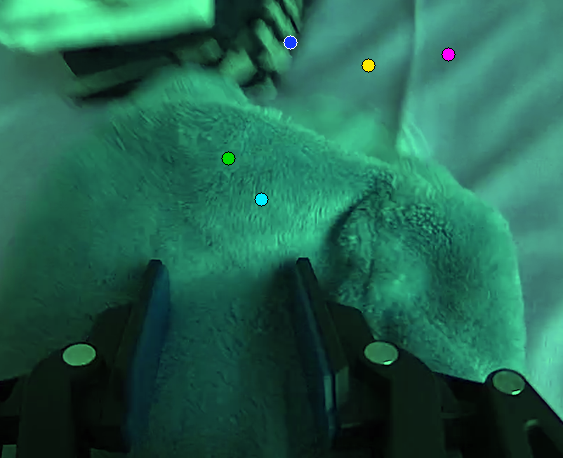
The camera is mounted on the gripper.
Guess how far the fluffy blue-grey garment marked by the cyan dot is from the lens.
From where the picture was taken, the fluffy blue-grey garment marked by the cyan dot is about 125 millimetres away.
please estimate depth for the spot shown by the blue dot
From where the picture was taken, the spot shown by the blue dot is about 276 millimetres away.
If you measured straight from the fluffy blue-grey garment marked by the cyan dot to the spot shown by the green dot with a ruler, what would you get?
The distance of the fluffy blue-grey garment marked by the cyan dot from the spot shown by the green dot is about 17 millimetres.
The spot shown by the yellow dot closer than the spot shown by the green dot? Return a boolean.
False
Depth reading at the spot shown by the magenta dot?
The range from the camera to the spot shown by the magenta dot is 239 millimetres.
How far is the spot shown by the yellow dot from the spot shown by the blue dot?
The distance from the spot shown by the yellow dot to the spot shown by the blue dot is 59 millimetres.
